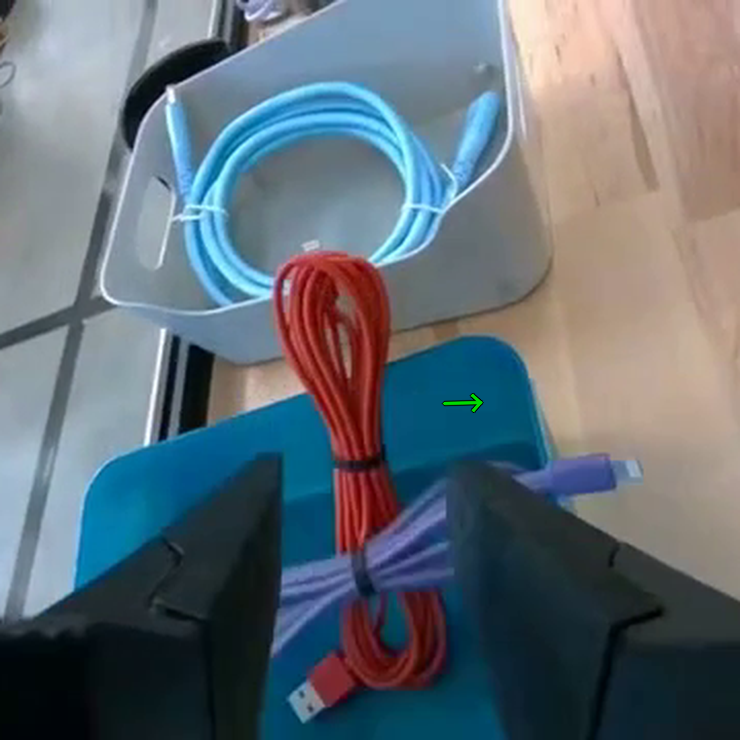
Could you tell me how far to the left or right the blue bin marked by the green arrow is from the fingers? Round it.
Around 4 cm to the right.

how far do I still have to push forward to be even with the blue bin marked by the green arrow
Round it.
11 cm in the pointing direction.

